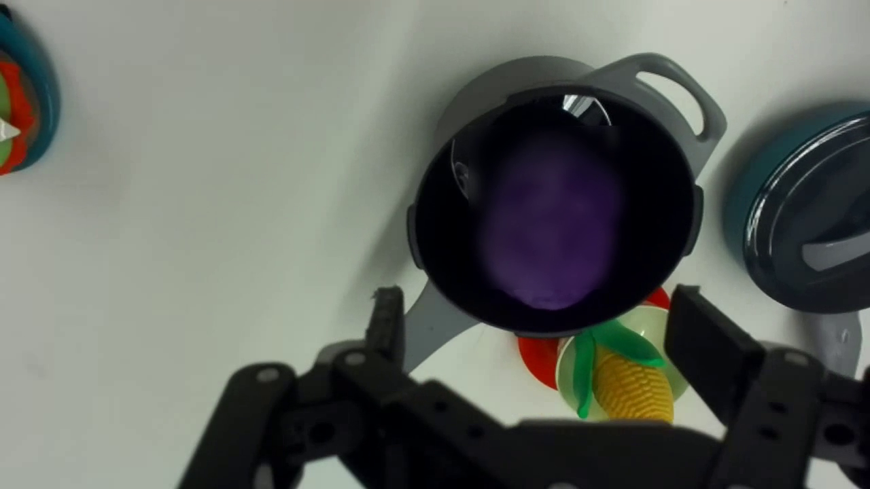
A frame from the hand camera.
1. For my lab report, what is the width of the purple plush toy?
~5.8 cm.
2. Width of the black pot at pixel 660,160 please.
~11.5 cm.
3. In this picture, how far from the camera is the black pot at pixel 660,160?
~20.4 cm.
